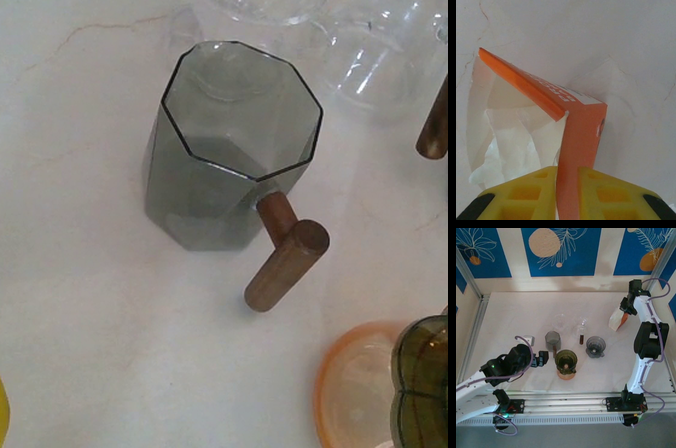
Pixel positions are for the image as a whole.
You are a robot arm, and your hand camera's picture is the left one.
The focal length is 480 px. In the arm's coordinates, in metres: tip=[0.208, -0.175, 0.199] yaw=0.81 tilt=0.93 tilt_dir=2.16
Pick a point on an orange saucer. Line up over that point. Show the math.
Orange saucer: pixel (363, 392)
Going straight down, the gripper lands at: (150, 428)
Offset right in the picture: about 0.126 m
Offset up in the picture: about 0.020 m
Picture right, in the arm's axes = (cos(yaw), sin(yaw)) = (cos(0.81), sin(0.81)) = (0.689, 0.724)
Picture up, in the arm's axes = (-sin(yaw), cos(yaw)) = (-0.724, 0.689)
Move = offset right * picture right + offset up * picture up = 0.126 * (0.689, 0.724) + 0.020 * (-0.724, 0.689) = (0.072, 0.105) m
Target = tip + move = (0.208, -0.175) + (0.072, 0.105) = (0.280, -0.070) m
Distance to move = sqrt(0.072^2 + 0.105^2) = 0.127 m
Lined up before moving (within 0.02 m)? 0.127 >= 0.02, so no
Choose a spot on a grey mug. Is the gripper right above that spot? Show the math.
Grey mug: pixel (230, 145)
Going straight down, the gripper lands at: (150, 428)
Offset right in the picture: about 0.043 m
Offset up in the picture: about 0.184 m
Picture right, in the arm's axes = (cos(yaw), sin(yaw)) = (cos(0.81), sin(0.81)) = (0.689, 0.724)
Picture up, in the arm's axes = (-sin(yaw), cos(yaw)) = (-0.724, 0.689)
Move = offset right * picture right + offset up * picture up = 0.043 * (0.689, 0.724) + 0.184 * (-0.724, 0.689) = (-0.104, 0.158) m
Target = tip + move = (0.208, -0.175) + (-0.104, 0.158) = (0.104, -0.017) m
Distance to move = sqrt((-0.104)^2 + 0.158^2) = 0.189 m
Lined up (within 0.02 m)? 0.189 >= 0.02, so no
